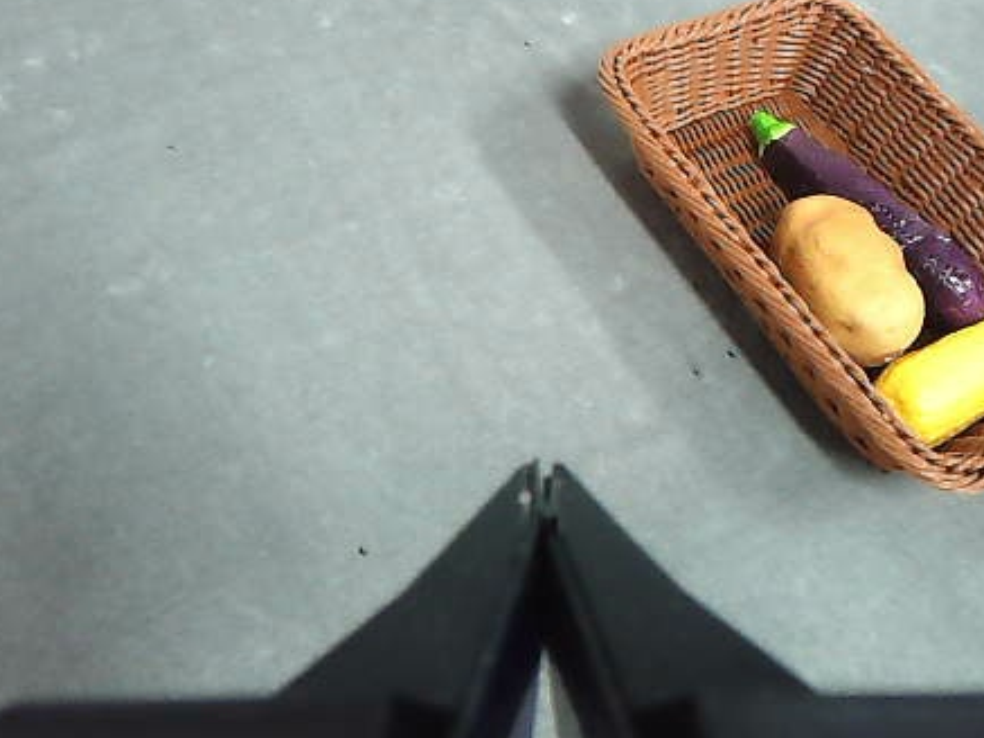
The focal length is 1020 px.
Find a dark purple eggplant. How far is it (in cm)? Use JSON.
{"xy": [807, 167], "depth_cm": 56.8}
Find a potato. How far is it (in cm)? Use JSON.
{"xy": [836, 257], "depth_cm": 50.4}
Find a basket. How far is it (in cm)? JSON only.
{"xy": [687, 82], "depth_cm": 59.0}
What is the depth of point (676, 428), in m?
0.500
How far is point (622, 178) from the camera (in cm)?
58.8
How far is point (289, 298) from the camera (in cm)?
49.6
